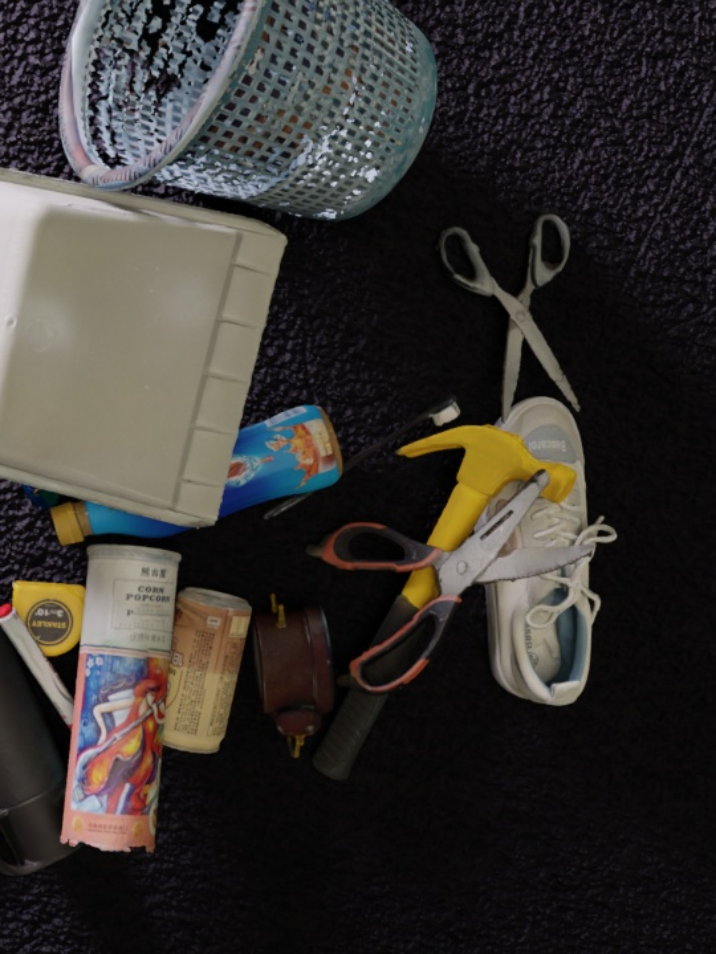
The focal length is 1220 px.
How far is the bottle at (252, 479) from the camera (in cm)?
91.5
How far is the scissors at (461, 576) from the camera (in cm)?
90.7
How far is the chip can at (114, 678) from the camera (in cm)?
89.0
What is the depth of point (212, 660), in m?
0.899
